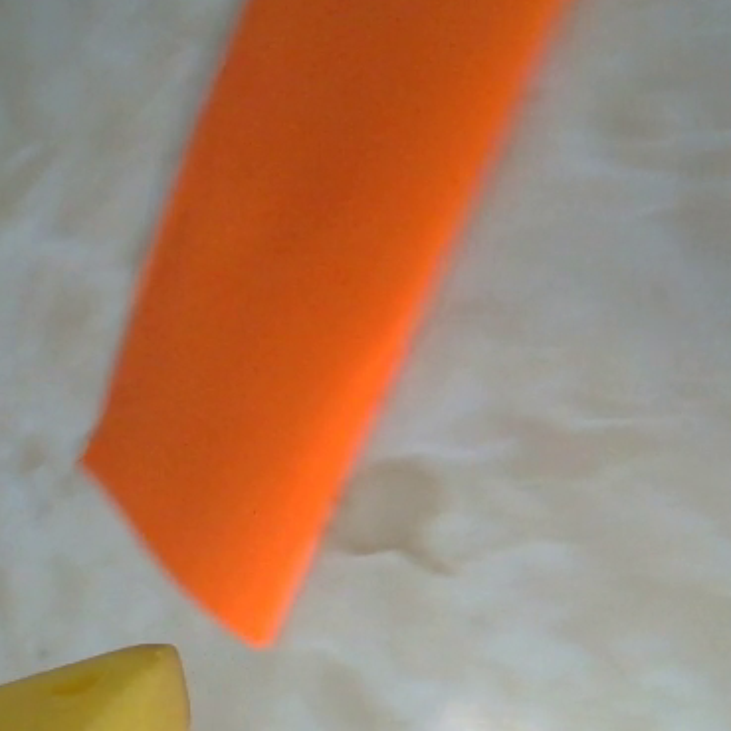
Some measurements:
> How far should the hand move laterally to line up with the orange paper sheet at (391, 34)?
left by 0.017 meters
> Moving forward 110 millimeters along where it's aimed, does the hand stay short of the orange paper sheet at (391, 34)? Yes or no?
yes
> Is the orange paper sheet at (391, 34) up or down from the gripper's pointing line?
up
